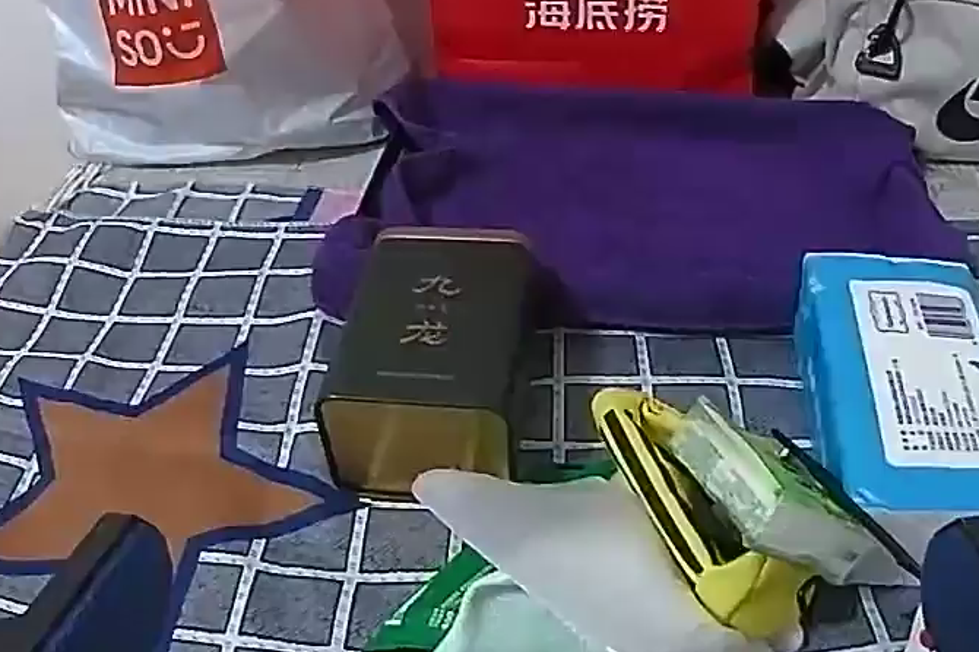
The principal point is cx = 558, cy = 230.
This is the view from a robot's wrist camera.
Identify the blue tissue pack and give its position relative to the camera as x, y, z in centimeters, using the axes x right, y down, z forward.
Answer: [15.5, 5.1, 35.8]
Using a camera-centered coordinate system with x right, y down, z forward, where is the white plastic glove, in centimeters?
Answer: [1.4, 9.6, 27.5]
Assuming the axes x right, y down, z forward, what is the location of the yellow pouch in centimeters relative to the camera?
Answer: [4.8, 8.7, 30.1]
